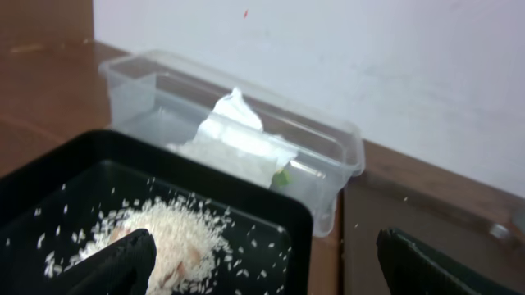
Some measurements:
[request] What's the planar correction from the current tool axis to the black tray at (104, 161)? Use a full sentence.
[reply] To line the gripper up with the black tray at (104, 161) in its own frame, it should move 0.194 meters left and 0.083 meters down.
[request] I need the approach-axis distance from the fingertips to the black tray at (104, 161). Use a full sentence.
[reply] The remaining forward travel before the fingers are even with the black tray at (104, 161) is 0.210 meters.
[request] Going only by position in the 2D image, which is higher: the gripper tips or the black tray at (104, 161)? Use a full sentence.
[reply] In the 2D image, the black tray at (104, 161) appears higher than the gripper tips.
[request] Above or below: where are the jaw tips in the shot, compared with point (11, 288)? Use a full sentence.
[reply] In the shot, the jaw tips are above point (11, 288).
